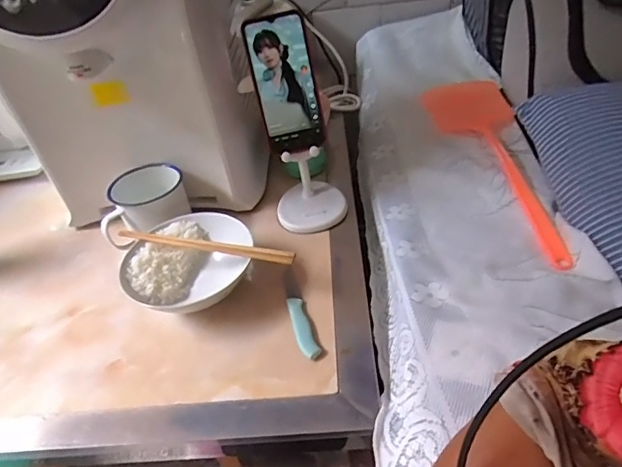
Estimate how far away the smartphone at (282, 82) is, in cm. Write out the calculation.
Edges: (269, 14), (300, 151)
True size across the view ≈ 17.2 cm
Apparent size = sqrt((300 - 269)^2 + (151 - 14)^2) = 140 px
Focal length ≈ 470 px
Depth = focal length * true size / apparent size = 470 * 17.2 / 140 = 57.7 cm
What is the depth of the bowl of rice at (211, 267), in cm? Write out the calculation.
Edges: (120, 264), (249, 264)
True size across the view ≈ 15.9 cm
Apparent size = 249 - 120 = 129 px
Depth = focal length * true size / apparent size = 470 * 15.9 / 129 = 57.9 cm
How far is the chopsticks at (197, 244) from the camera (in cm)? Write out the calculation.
Edges: (120, 231), (294, 259)
True size across the view ≈ 20.7 cm
Apparent size = sqrt((294 - 120)^2 + (259 - 231)^2) = 176 px
Depth = focal length * true size / apparent size = 470 * 20.7 / 176 = 55.3 cm
